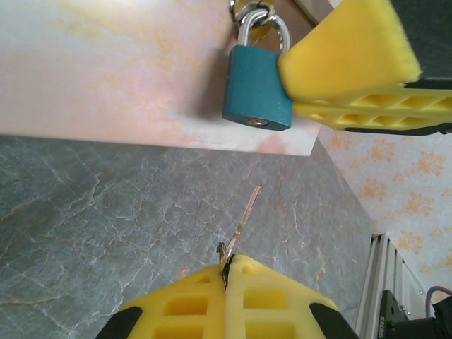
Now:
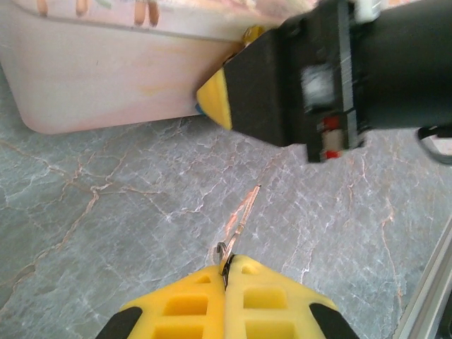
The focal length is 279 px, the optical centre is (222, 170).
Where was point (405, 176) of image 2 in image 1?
[330, 222]
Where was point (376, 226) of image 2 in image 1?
[311, 282]
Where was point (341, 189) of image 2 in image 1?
[277, 247]
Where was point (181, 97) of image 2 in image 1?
moved
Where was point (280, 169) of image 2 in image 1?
[215, 235]
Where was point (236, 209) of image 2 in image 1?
hidden
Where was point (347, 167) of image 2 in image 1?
[281, 220]
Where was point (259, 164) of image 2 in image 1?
[192, 232]
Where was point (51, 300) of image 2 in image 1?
out of view
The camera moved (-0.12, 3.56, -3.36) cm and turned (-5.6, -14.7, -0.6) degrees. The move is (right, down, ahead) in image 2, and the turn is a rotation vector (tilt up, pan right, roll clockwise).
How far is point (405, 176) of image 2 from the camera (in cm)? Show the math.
In image 1: (330, 222)
Lens distortion: small
With the camera's turn undone = (330, 222) rotated by (5.6, 14.7, 0.6) degrees = (421, 201)
Parallax in y = 201 - 176 = 25 px
Pixels from centre = 201 - 170 = 31 px
Depth = (focal length × move down - pixels from centre × move ahead) / parallax = (279 × 3.56 - 31 × (-3.36)) / 25 = (993.24 - (-104.16)) / 25 = 1097.4 / 25 = 43.9 cm
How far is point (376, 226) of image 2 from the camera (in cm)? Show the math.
In image 1: (311, 282)
Lens distortion: small
With the camera's turn undone = (311, 282) rotated by (5.6, 14.7, 0.6) degrees = (393, 264)
Parallax in y = 264 - 226 = 38 px
Pixels from centre = 264 - 170 = 94 px
Depth = (focal length × move down - pixels from centre × move ahead) / parallax = (279 × 3.56 - 94 × (-3.36)) / 38 = (993.24 - (-315.84)) / 38 = 1309.08 / 38 = 34.4 cm
